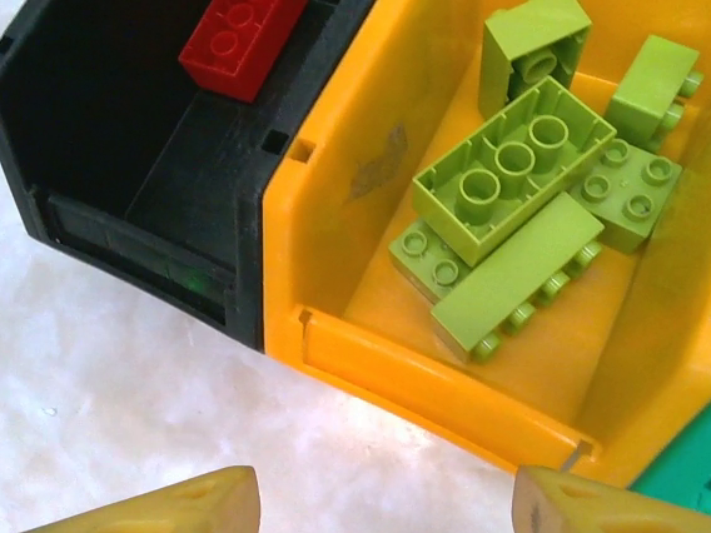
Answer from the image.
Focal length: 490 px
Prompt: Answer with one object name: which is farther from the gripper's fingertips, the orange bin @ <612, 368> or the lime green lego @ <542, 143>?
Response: The lime green lego

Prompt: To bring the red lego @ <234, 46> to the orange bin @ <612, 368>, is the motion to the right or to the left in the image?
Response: Right

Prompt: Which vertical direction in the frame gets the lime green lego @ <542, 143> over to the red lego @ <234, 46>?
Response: Up

